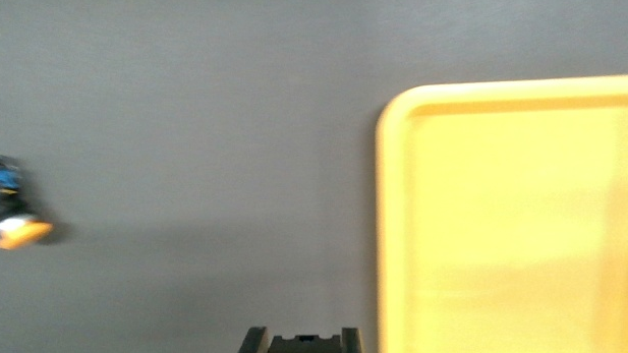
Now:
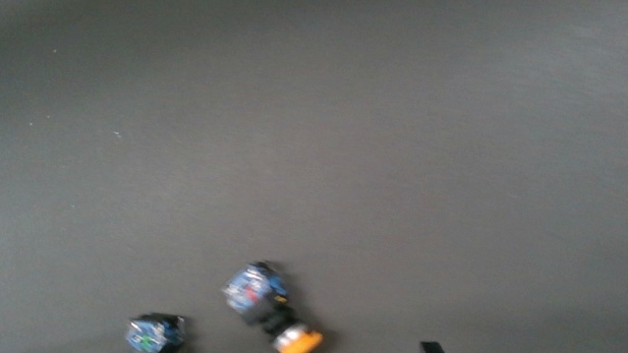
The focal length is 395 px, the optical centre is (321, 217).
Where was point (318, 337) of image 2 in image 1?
[47, 226]
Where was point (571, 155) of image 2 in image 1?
[260, 106]
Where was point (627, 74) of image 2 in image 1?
[306, 50]
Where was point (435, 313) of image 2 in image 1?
[148, 217]
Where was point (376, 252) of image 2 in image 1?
[102, 161]
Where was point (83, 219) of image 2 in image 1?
out of view
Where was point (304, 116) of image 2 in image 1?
[38, 21]
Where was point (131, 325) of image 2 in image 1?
out of view
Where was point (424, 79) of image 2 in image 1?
[152, 14]
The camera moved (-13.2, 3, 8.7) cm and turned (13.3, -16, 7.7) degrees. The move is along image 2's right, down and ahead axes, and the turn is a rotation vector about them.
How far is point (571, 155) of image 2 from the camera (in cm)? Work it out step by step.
In image 1: (260, 106)
Lens distortion: small
With the camera's turn undone = (260, 106) rotated by (-13.3, 16, -7.7) degrees = (364, 203)
Disparity in x = 364 - 571 = -207 px
Pixels from centre = 364 - 321 = 43 px
Depth = (focal length × move right - pixels from centre × move ahead) / disparity = (395 × (-13.2) - 43 × 8.7) / (-207) = (-5214 - 374.1) / (-207) = -5588.1 / (-207) = 27.0 cm
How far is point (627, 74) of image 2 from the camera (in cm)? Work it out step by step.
In image 1: (306, 50)
Lens distortion: small
With the camera's turn undone = (306, 50) rotated by (-13.3, 16, -7.7) degrees = (400, 144)
Disparity in x = 400 - 627 = -227 px
Pixels from centre = 400 - 321 = 79 px
Depth = (focal length × move right - pixels from centre × move ahead) / disparity = (395 × (-13.2) - 79 × 8.7) / (-227) = (-5214 - 687.3) / (-227) = -5901.3 / (-227) = 26.0 cm
